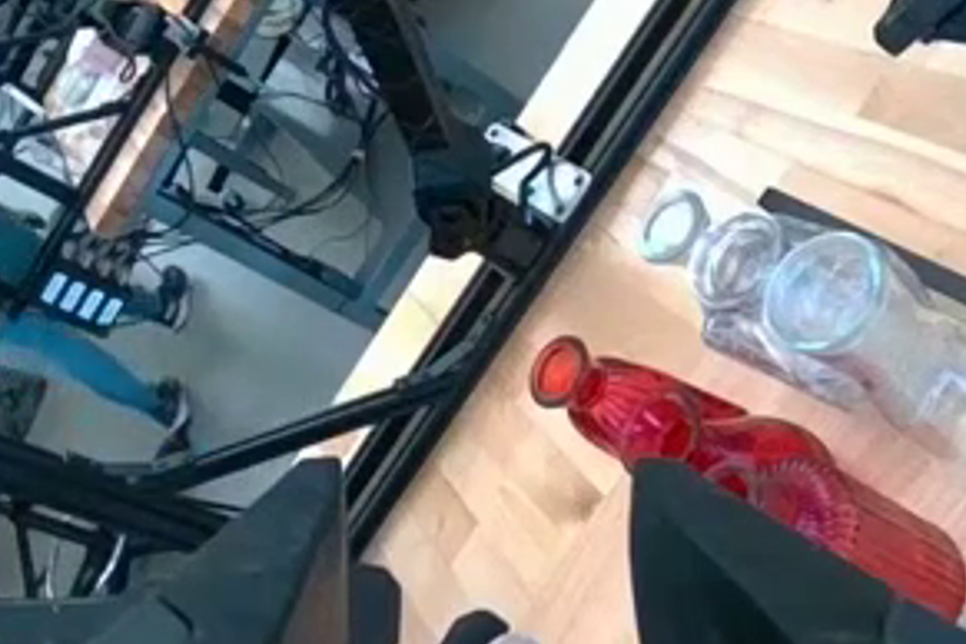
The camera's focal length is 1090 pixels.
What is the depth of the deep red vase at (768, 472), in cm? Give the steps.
Physical size ≈ 19.9 cm
Opposite edges: (535, 362), (963, 565)
Size in pixels = √((963 − 535)² + (565 − 362)²) = 474 px
Distance from the camera = focal length × physical size / size in pixels = 1090 × 19.9 / 474 = 45.8 cm
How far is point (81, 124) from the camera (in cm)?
228.4
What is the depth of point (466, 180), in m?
0.88
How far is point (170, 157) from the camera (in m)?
2.08
